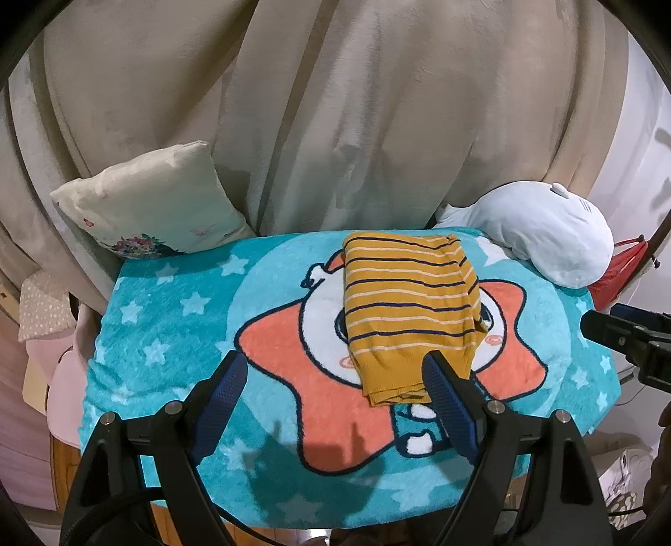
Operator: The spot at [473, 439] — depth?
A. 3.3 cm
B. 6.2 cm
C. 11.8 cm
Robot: B.
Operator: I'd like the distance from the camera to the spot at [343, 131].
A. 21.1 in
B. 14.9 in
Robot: B.
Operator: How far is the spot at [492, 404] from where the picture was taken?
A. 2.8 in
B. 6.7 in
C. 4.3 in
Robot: A.
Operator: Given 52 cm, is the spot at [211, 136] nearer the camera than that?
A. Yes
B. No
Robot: A.
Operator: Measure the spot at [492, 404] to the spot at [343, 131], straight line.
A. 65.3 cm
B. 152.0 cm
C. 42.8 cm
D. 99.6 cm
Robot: C.
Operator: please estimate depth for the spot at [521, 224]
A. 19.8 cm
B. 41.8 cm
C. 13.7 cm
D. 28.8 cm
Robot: B.
